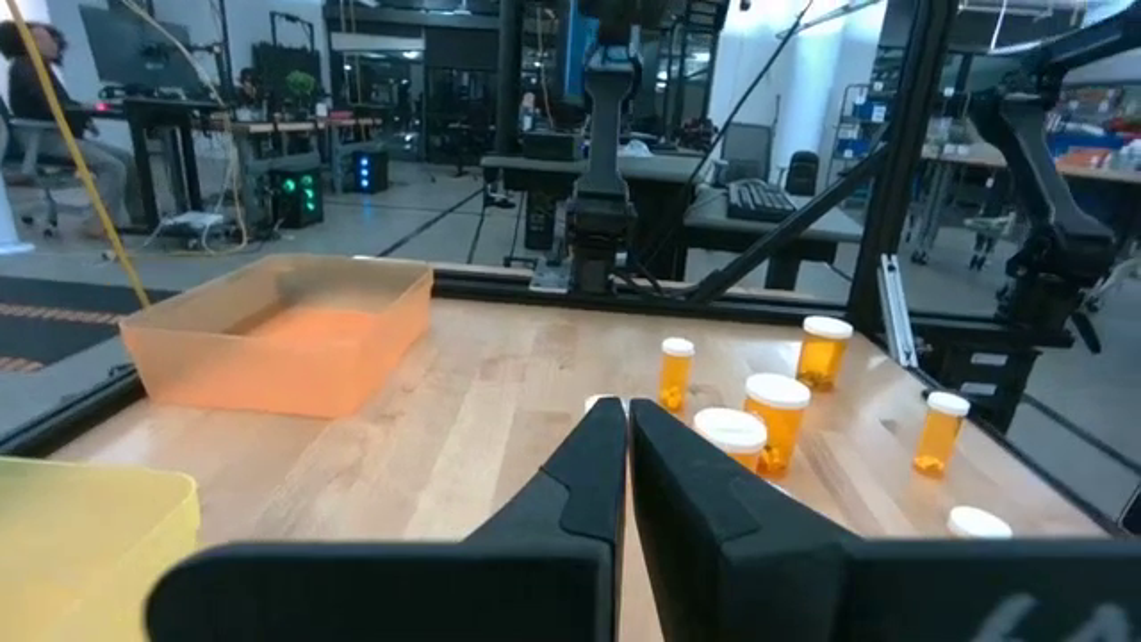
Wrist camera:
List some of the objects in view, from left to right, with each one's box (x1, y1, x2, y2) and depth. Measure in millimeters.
- yellow plastic bin: [0, 458, 200, 642], 278 mm
- computer monitor: [80, 5, 201, 91], 3350 mm
- yellow plastic bin: [121, 255, 433, 419], 600 mm
- black computer tower: [271, 169, 324, 228], 4210 mm
- green potted plant: [285, 70, 317, 118], 4144 mm
- black computer tower: [349, 150, 389, 194], 4621 mm
- orange pill bottle: [658, 337, 695, 412], 490 mm
- black keyboard: [727, 178, 797, 223], 1227 mm
- orange pill bottle: [743, 373, 811, 474], 401 mm
- orange pill bottle: [795, 316, 852, 391], 557 mm
- orange pill bottle: [913, 392, 970, 476], 434 mm

